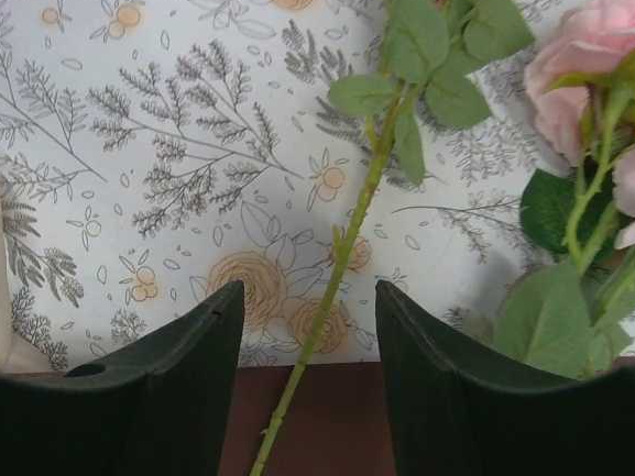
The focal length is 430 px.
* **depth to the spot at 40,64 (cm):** 22.4
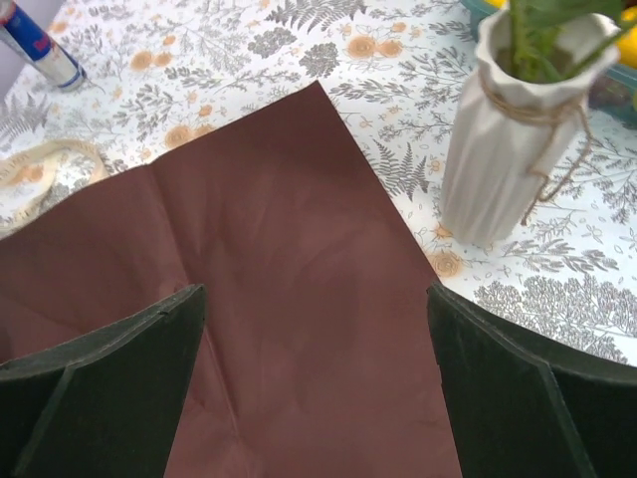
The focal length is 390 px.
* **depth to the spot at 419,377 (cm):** 38.3
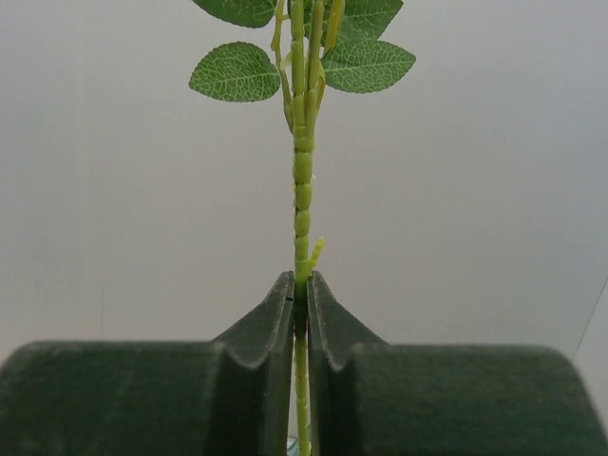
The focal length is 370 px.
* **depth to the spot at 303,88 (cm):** 11.5
